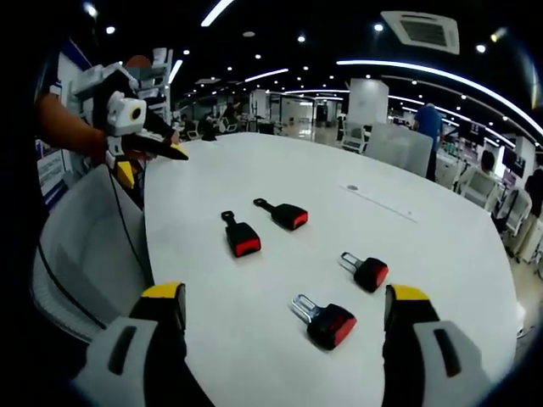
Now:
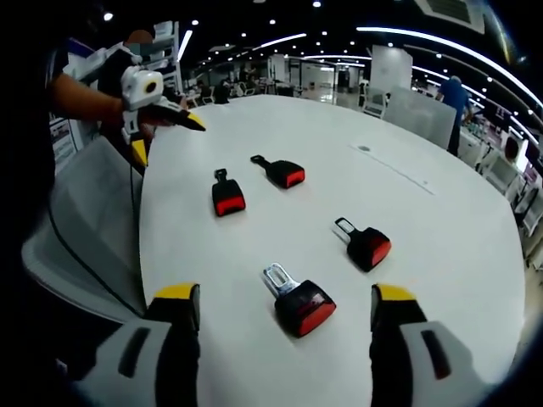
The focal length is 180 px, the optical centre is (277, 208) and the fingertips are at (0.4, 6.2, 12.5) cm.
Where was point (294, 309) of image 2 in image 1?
[324, 328]
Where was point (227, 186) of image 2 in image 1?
[240, 229]
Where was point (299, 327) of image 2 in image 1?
[330, 342]
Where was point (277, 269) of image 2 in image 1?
[301, 299]
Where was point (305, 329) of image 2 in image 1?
[334, 342]
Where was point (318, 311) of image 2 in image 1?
[343, 326]
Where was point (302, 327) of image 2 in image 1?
[332, 341]
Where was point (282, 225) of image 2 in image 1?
[296, 263]
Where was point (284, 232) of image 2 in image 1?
[299, 268]
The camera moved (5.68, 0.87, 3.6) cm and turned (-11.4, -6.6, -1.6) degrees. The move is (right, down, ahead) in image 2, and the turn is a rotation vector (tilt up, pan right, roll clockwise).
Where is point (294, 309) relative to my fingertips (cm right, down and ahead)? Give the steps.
Match in image 1: (324, 328)
Lens distortion: too large to triangulate
Depth ≈ 14.6 cm
Right of the camera ≈ 1.5 cm
Down from the camera ≈ 9.2 cm
From the fingertips = (right, down, depth) - fingertips = (1.5, 9.2, 14.6) - (0.4, 6.2, 12.5) = (1.1, 3.0, 2.1) cm
Between the fingers? no
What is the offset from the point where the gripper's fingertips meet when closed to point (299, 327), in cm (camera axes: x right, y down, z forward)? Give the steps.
Match in image 1: (330, 342)
Lens distortion: too large to triangulate
Depth ≈ 13.5 cm
Right of the camera ≈ 2.0 cm
Down from the camera ≈ 10.7 cm
From the fingertips = (right, down, depth) - fingertips = (2.0, 10.7, 13.5) - (0.4, 6.2, 12.5) = (1.6, 4.5, 1.0) cm
Between the fingers? no
